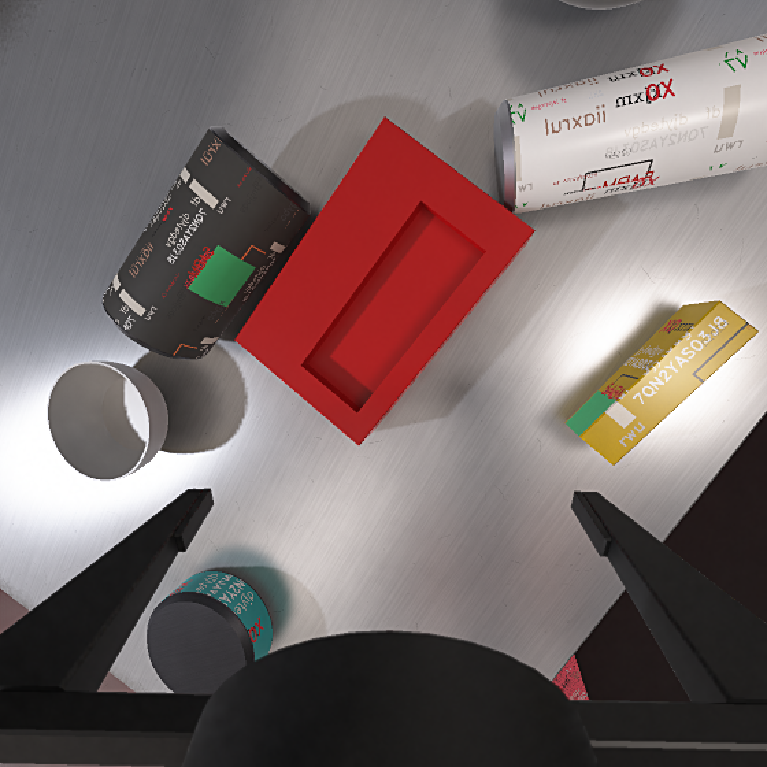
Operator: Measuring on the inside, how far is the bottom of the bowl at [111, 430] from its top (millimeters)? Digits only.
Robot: 31
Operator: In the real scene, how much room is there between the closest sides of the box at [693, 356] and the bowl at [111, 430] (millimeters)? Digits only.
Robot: 257
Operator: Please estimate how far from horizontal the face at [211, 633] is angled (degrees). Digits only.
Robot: 0
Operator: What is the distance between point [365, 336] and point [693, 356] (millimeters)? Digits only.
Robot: 167
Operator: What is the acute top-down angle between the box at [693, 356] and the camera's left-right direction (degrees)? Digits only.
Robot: 50
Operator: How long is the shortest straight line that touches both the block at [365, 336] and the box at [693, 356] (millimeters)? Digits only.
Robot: 86
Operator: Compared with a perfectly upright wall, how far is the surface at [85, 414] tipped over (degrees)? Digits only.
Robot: 33
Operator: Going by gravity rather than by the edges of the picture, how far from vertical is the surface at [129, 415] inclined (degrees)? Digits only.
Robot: 90
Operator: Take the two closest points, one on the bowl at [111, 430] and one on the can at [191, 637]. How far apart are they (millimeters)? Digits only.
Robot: 89
